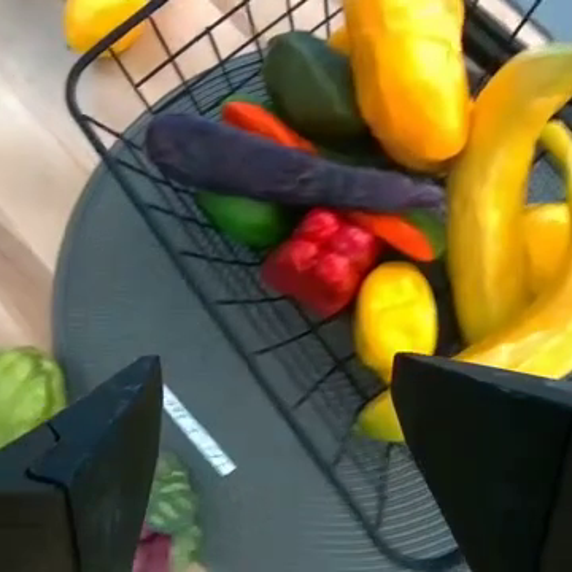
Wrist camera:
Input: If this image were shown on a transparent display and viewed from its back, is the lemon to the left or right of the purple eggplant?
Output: Left.
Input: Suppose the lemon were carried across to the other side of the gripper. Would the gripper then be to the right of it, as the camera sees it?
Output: Yes.
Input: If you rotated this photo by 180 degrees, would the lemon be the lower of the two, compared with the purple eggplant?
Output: No.
